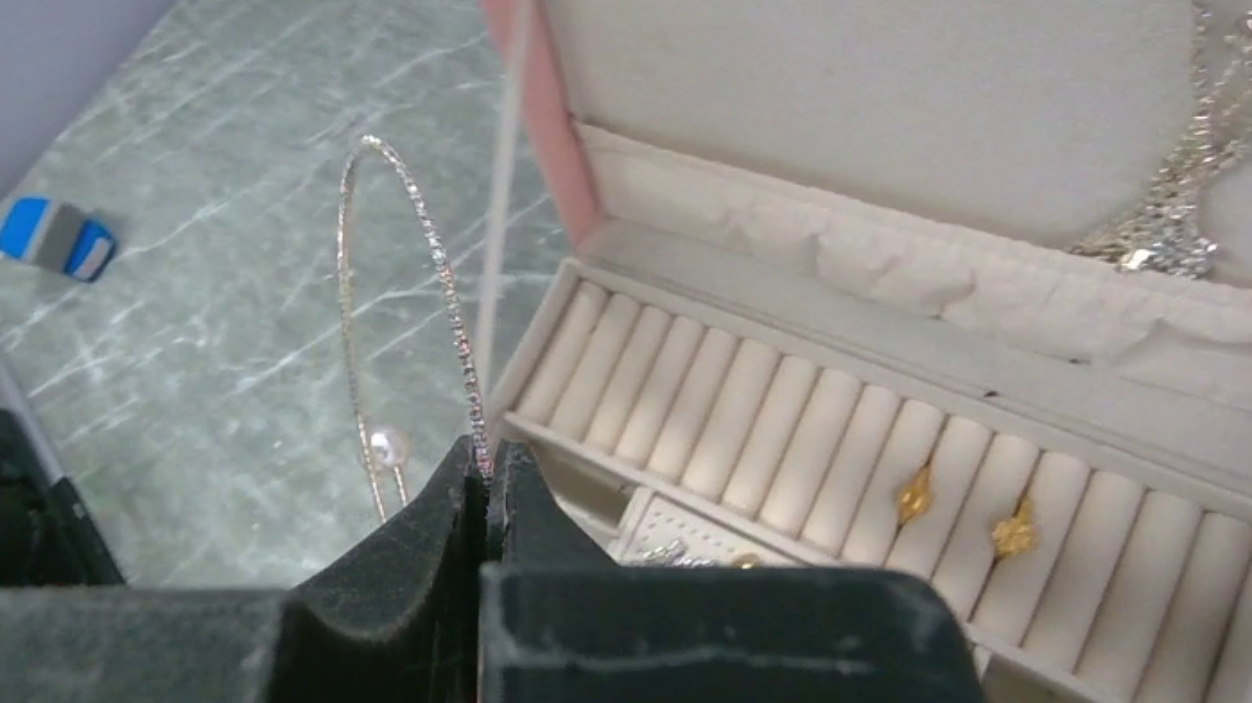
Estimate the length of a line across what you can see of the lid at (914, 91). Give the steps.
Real size ~ 16.0 cm
Opposite edges: (529, 90), (1189, 93)
Size in the image = sqrt((1189 - 529)**2 + (93 - 90)**2) = 660 px
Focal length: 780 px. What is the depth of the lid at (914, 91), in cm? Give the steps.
Distance = focal length * real size / size in the image = 780 * 16.0 / 660 = 18.9 cm
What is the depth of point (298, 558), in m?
0.40
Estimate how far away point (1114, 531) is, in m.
0.22
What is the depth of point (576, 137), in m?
0.27
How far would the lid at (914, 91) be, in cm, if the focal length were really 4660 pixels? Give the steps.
Distance = focal length * real size / size in the image = 4660 * 16.0 / 660 = 113.0 cm
